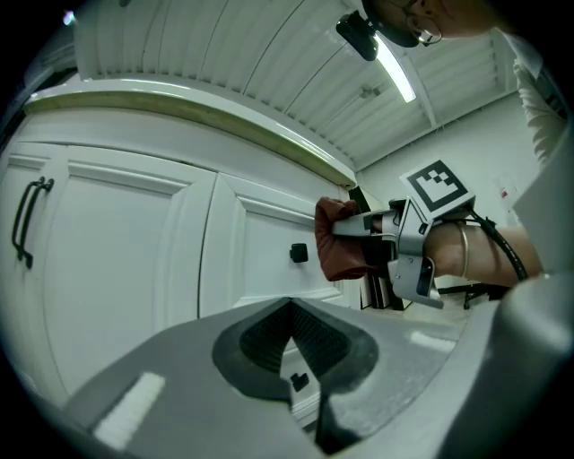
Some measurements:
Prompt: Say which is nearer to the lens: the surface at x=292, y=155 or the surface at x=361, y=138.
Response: The surface at x=292, y=155.

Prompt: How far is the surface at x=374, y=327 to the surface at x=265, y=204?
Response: 7.8 inches.

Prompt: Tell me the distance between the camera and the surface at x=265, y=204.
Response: 8.3 inches.

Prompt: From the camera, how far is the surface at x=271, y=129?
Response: 8.6 inches.

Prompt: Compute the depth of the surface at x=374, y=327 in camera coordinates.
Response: 2.2 inches.

